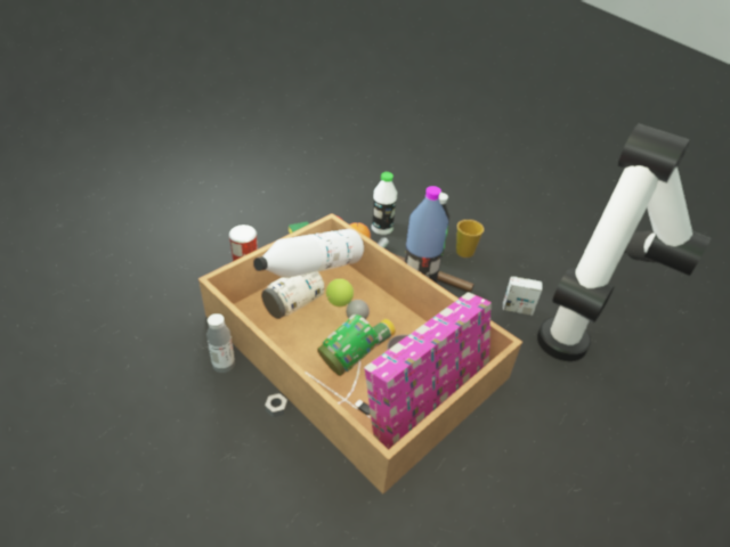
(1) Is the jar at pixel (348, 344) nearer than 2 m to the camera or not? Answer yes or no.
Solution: yes
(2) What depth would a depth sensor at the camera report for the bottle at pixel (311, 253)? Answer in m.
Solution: 1.23 m
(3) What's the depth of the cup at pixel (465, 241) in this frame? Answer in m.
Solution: 1.48 m
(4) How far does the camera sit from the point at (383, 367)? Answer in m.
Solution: 0.96 m
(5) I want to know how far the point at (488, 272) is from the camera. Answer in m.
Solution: 1.48 m
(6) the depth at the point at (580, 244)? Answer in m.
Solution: 1.61 m
